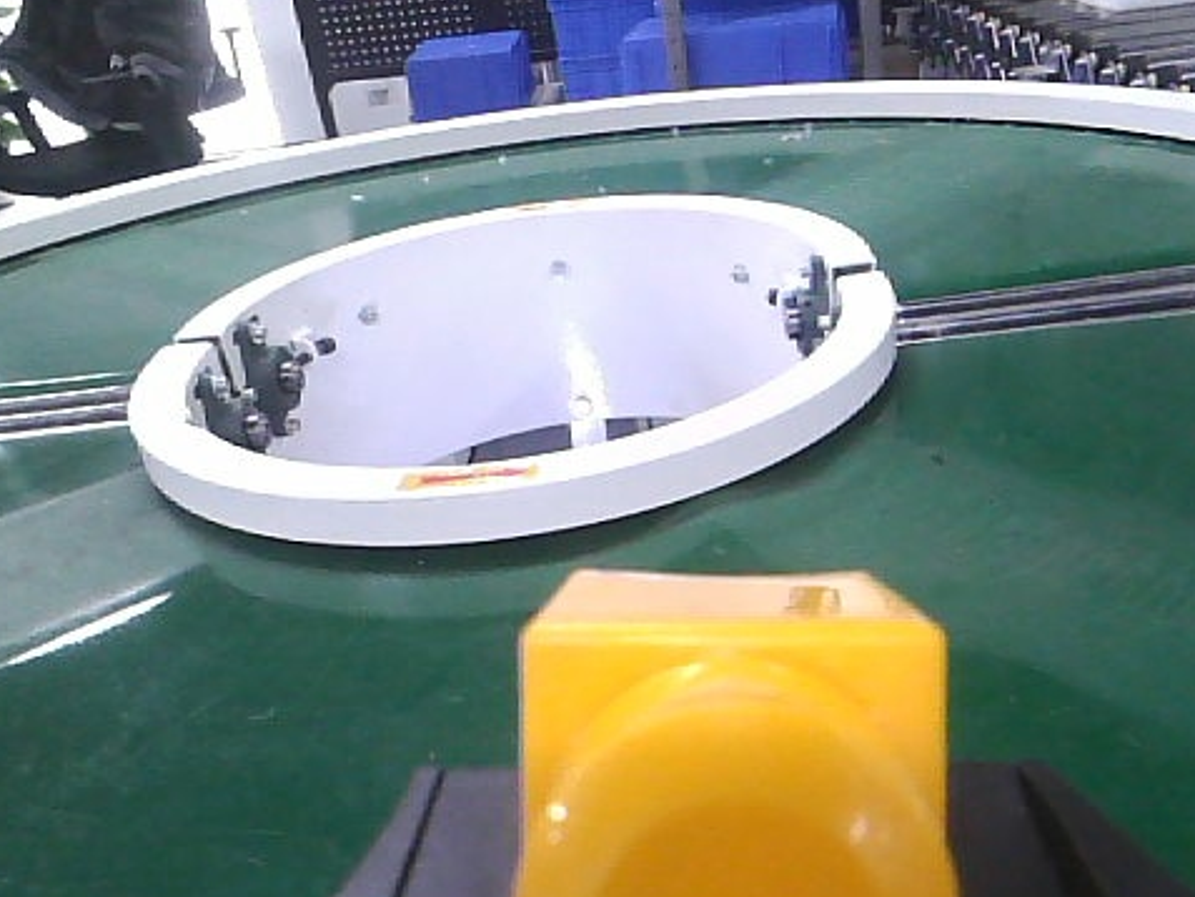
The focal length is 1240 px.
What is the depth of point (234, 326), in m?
1.02
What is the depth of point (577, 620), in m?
0.10
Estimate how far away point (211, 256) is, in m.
1.38
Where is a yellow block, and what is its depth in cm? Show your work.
Location: (737, 885)
Opposite edges: (522, 869), (950, 869)
Apparent size = 950 - 522 = 428 px
True size ≈ 2.9 cm
Distance from the camera = focal length * true size / apparent size = 1240 * 2.9 / 428 = 8.4 cm
